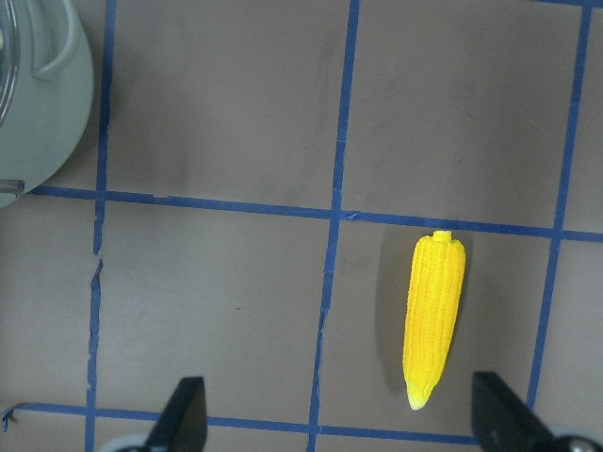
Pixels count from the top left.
The estimated depth of the spot at (277, 198) from the camera is 45.4cm.
A string stretched from the spot at (274, 78) to the spot at (9, 357) would measure 40.8cm.
In camera coordinates, the spot at (274, 78) has a depth of 44.1cm.
The spot at (510, 185) appears at a camera distance of 45.6cm.
